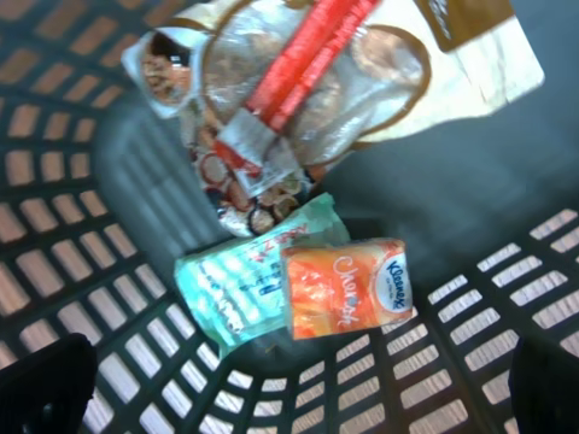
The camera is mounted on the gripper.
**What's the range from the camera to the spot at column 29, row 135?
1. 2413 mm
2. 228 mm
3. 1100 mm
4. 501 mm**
2

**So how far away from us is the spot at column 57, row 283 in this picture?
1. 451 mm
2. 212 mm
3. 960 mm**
2

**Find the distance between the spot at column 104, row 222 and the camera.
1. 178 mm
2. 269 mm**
2

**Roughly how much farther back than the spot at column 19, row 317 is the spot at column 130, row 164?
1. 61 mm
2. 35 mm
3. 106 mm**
3

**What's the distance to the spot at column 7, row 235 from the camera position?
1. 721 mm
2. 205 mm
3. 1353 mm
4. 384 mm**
2

